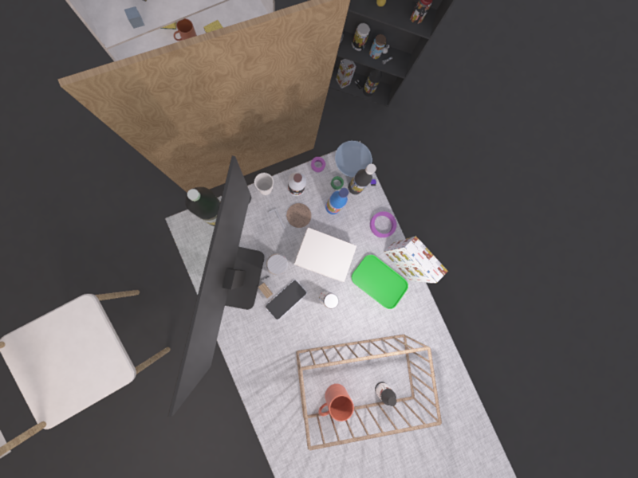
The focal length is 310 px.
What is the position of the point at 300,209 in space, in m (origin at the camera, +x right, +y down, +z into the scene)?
(-0.072, -0.112, 1.208)

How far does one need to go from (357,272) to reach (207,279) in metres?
0.652

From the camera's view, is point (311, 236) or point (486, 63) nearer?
point (311, 236)

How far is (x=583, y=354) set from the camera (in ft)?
6.951

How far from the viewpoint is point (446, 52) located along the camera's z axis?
7.372ft

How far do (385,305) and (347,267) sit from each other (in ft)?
0.765

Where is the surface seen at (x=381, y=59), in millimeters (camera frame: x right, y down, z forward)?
(365, -1047, 1825)

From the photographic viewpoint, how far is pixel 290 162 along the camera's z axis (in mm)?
2029

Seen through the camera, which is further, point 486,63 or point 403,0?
point 486,63

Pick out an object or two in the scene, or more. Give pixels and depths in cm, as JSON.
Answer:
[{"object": "bottle", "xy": [202, 204], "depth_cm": 90.9}, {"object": "can", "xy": [328, 299], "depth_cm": 105.5}, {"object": "monitor", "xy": [217, 282], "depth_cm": 80.4}]

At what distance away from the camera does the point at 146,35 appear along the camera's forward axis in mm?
1730

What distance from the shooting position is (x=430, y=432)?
117.8cm

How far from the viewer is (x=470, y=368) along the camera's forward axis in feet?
6.625

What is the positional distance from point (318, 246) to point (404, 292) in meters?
0.385

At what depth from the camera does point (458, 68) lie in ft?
7.363

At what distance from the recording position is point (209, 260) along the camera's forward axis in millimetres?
675

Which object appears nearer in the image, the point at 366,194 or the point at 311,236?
the point at 311,236

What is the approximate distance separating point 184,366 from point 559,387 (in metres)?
2.459
